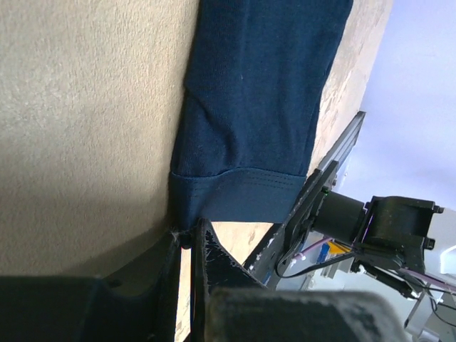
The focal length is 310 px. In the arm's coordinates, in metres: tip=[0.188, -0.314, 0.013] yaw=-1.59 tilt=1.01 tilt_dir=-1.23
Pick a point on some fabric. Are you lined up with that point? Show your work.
Fabric: at (266, 40)
Where the gripper would land if it went straight down: (179, 219)
Gap right in the image ≈ 0.030 m
Gap up in the image ≈ 0.081 m
Image right, in the arm's axes = (cos(yaw), sin(yaw)) = (cos(-1.59), sin(-1.59)) = (-0.019, -1.000)
Image up, in the arm's axes = (-sin(yaw), cos(yaw)) = (1.000, -0.019)
Move = gap right · image right + gap up · image up = 0.030 · (-0.019, -1.000) + 0.081 · (1.000, -0.019) = (0.080, -0.032) m
Goal = tip + move = (0.188, -0.314) + (0.080, -0.032) = (0.268, -0.346) m
Length of the move = √(0.080² + (-0.032)²) = 0.086 m
Lined up (within 0.02 m)? 0.086 ≥ 0.02, so no
